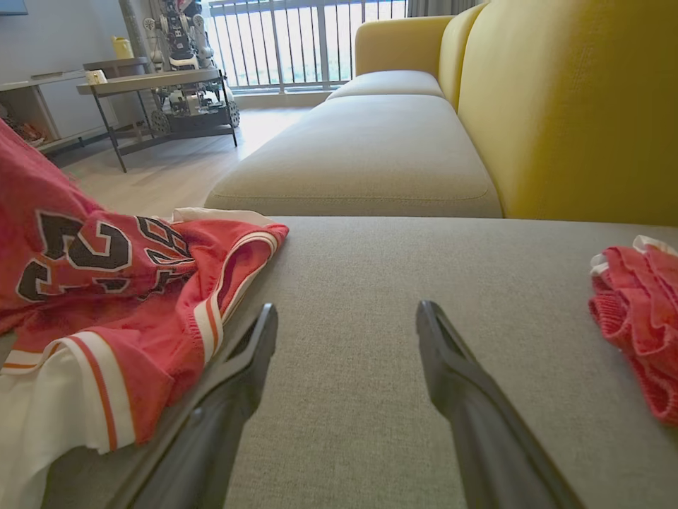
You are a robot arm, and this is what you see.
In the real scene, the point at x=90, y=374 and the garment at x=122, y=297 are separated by 10.8 cm, point to point.
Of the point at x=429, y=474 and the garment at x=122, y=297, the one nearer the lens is the point at x=429, y=474.
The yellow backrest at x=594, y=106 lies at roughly 45.3 cm from the camera.
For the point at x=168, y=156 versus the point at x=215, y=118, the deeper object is the point at x=215, y=118.
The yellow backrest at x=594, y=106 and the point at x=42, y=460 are 62.9 cm apart.
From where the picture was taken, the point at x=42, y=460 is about 15.5 cm away.
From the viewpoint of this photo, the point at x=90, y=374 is 18.7 cm away.
